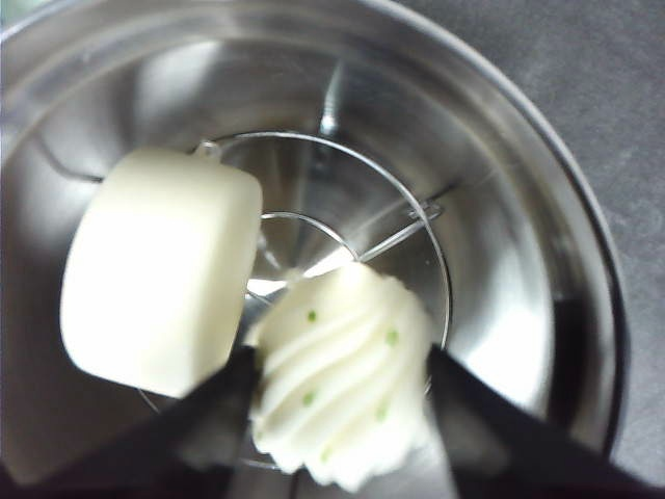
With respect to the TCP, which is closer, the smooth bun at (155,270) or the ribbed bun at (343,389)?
The ribbed bun is closer.

